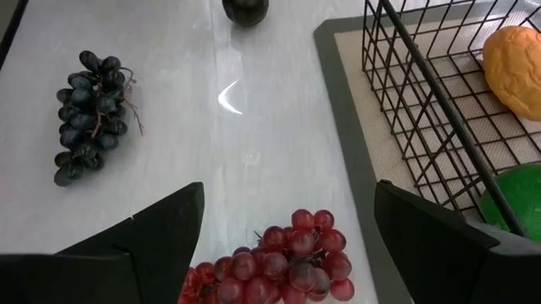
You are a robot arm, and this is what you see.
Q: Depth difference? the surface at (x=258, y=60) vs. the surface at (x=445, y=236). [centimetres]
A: 25.7 cm.
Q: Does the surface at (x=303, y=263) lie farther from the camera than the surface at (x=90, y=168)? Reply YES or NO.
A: NO.
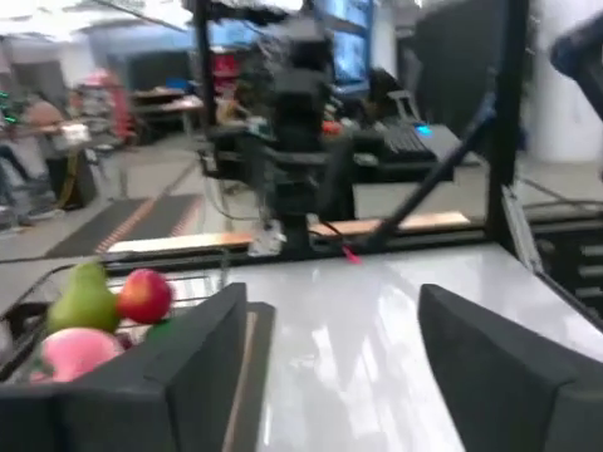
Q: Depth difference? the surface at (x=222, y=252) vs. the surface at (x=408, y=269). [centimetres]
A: 10.6 cm.
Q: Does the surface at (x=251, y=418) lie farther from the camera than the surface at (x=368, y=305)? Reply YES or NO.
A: NO.
